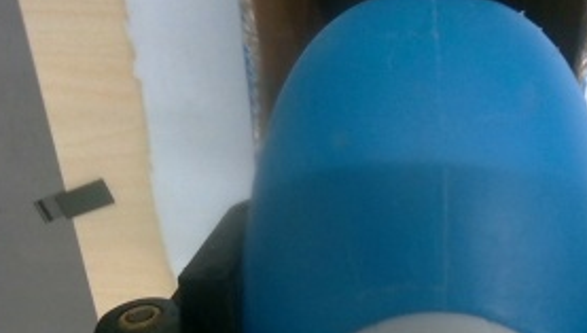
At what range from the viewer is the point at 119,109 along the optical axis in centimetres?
35.7

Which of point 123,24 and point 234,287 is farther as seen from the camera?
point 123,24

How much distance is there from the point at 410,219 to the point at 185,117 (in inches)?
11.56

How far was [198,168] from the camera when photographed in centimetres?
35.0

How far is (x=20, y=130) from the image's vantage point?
1.120 metres

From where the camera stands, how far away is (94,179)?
0.381 m

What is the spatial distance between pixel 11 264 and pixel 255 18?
132.1 cm

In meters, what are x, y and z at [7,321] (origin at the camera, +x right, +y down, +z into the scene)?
(-0.751, 0.413, 1.295)

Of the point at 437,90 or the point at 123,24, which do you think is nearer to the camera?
the point at 437,90

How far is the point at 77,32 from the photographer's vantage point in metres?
0.348

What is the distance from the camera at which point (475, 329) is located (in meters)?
0.056

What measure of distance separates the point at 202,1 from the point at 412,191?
0.924 feet

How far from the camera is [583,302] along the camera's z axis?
63mm

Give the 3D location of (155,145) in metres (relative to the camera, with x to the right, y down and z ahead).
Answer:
(-0.099, -0.015, 0.353)

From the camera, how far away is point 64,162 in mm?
382

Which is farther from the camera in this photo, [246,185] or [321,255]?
[246,185]

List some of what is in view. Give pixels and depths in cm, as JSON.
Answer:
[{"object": "bottle", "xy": [429, 174], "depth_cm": 6.6}]
